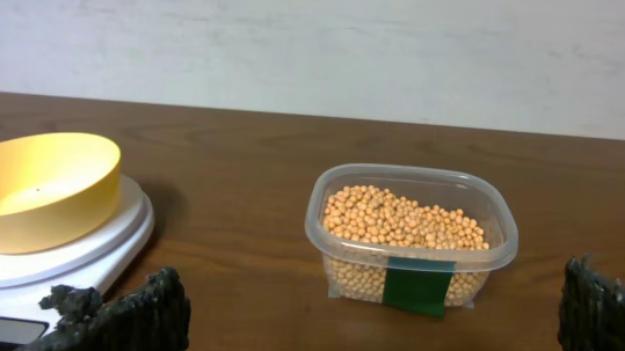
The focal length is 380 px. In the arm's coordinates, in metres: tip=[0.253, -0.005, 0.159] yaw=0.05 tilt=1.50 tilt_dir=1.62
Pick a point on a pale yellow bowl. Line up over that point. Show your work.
Pale yellow bowl: at (59, 167)
Where the gripper would land: below the picture
Error right in the picture ≈ -0.269 m
Error up in the picture ≈ 0.222 m
Picture right, in the arm's axes = (cos(yaw), sin(yaw)) = (cos(0.05), sin(0.05)) = (0.999, 0.050)
Picture up, in the arm's axes = (-sin(yaw), cos(yaw)) = (-0.050, 0.999)
Move = error right · picture right + error up · picture up = -0.269 · (0.999, 0.050) + 0.222 · (-0.050, 0.999) = (-0.280, 0.208) m
New position = tip + move = (0.253, -0.005) + (-0.280, 0.208) = (-0.027, 0.203) m
Distance to move = √((-0.280)² + 0.208²) = 0.349 m
Lined up to begin with (within 0.02 m)? 0.349 ≥ 0.02, so no
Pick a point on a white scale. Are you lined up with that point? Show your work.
White scale: at (85, 264)
Where the gripper would land: below the picture
Error right in the picture ≈ -0.206 m
Error up in the picture ≈ 0.143 m
Picture right, in the arm's axes = (cos(yaw), sin(yaw)) = (cos(0.05), sin(0.05)) = (0.999, 0.050)
Picture up, in the arm's axes = (-sin(yaw), cos(yaw)) = (-0.050, 0.999)
Move = error right · picture right + error up · picture up = -0.206 · (0.999, 0.050) + 0.143 · (-0.050, 0.999) = (-0.213, 0.133) m
New position = tip + move = (0.253, -0.005) + (-0.213, 0.133) = (0.040, 0.128) m
Distance to move = √((-0.213)² + 0.133²) = 0.251 m
Lined up (within 0.02 m)? 0.251 ≥ 0.02, so no
